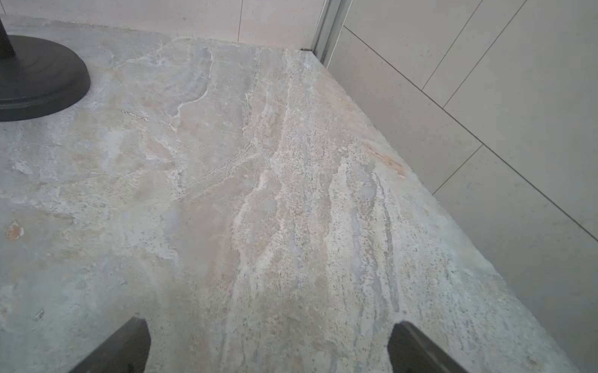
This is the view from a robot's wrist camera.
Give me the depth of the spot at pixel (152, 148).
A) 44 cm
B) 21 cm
B) 21 cm
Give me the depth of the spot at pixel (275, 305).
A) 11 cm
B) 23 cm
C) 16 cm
C) 16 cm
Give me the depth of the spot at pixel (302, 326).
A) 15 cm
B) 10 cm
A) 15 cm
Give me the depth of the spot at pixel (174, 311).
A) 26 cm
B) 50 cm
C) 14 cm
C) 14 cm
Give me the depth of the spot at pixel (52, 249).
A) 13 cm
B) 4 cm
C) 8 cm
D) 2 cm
A) 13 cm
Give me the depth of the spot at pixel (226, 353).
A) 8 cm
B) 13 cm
B) 13 cm
